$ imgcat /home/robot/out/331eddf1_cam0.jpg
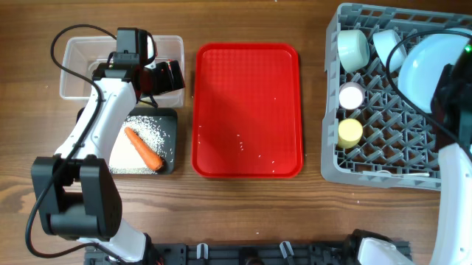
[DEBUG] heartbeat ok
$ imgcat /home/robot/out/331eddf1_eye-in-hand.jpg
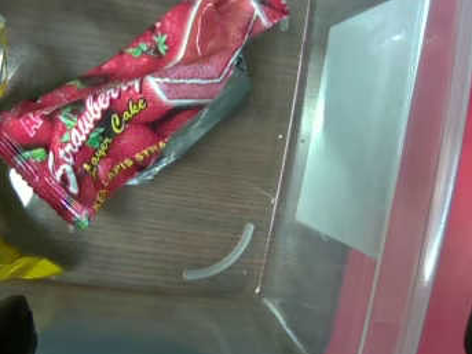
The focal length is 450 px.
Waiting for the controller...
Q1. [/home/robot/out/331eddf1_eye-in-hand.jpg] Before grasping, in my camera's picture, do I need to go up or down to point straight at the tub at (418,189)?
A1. up

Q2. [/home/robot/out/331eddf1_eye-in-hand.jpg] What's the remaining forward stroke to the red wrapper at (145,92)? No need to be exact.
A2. 8 cm

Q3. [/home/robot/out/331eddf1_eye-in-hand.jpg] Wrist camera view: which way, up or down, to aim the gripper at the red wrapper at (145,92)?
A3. up

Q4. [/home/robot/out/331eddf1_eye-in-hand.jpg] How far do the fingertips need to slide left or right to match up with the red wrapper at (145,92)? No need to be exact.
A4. left by 4 cm

